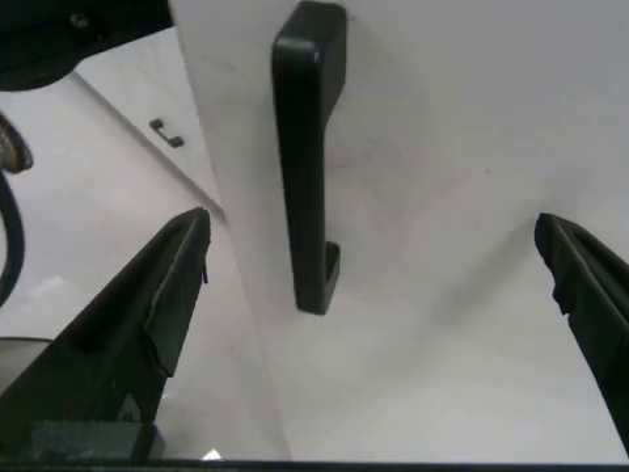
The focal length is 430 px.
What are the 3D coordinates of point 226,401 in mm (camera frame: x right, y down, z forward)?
(-151, 286, 751)

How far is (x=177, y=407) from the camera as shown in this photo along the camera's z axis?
748 millimetres

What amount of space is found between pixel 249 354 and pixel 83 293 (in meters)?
0.382

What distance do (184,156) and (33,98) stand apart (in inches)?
33.16

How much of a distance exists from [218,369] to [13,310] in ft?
1.451

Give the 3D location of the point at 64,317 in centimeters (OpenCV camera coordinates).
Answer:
(-48.8, 16.1, 87.4)

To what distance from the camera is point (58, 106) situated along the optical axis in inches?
54.04

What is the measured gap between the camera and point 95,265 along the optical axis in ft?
3.145

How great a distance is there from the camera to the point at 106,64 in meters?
0.998

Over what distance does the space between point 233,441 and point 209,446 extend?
0.039 m

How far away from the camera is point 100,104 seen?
1.378 metres

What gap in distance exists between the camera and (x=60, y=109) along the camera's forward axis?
1362 millimetres

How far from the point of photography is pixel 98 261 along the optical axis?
967 millimetres

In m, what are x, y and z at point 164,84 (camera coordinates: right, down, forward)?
(-0.260, -0.264, 0.764)

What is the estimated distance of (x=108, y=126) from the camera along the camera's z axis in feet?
4.283

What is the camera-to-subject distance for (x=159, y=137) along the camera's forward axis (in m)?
0.956

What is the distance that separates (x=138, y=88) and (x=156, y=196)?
29.0 centimetres
